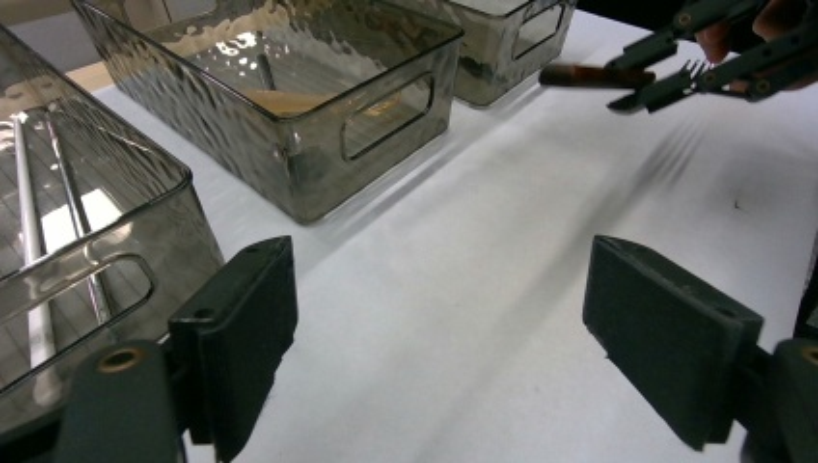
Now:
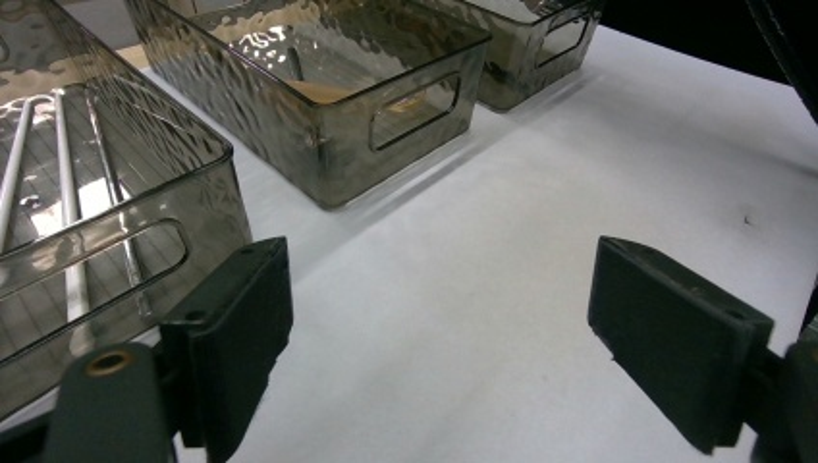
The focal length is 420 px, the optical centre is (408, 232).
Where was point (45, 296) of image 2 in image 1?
[8, 340]
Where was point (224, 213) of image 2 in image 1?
[192, 238]
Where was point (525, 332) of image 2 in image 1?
[515, 341]
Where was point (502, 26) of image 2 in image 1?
[475, 19]
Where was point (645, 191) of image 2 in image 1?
[632, 182]
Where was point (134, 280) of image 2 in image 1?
[101, 317]
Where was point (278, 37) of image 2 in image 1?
[248, 44]
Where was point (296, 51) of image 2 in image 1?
[266, 57]
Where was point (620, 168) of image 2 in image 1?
[605, 159]
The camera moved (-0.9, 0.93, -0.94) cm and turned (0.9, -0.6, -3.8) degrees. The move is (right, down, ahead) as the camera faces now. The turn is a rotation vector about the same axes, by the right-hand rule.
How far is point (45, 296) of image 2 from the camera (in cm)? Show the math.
In image 1: (8, 340)
Lens distortion: small
Corrected for the turn = (8, 340) rotated by (-0.9, 0.6, 3.8) degrees = (8, 319)
Parallax in x = 8 − 45 = -37 px
Pixels from centre = 8 − 408 = -400 px
Depth = (focal length × move right − pixels from centre × move ahead) / parallax = (420 × (-0.9) − (-400) × (-0.94)) / (-37) = (-378 − 376) / (-37) = -754 / (-37) = 20.4 cm
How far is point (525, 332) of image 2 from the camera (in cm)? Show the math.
In image 1: (515, 341)
Lens distortion: small
Corrected for the turn = (515, 341) rotated by (-0.9, 0.6, 3.8) degrees = (512, 355)
Parallax in y = 355 − 332 = 23 px
Pixels from centre = 355 − 232 = 123 px
Depth = (focal length × move down − pixels from centre × move ahead) / parallax = (420 × 0.93 − 123 × (-0.94)) / 23 = (390.6 − (-115.62)) / 23 = 506.22 / 23 = 22.0 cm
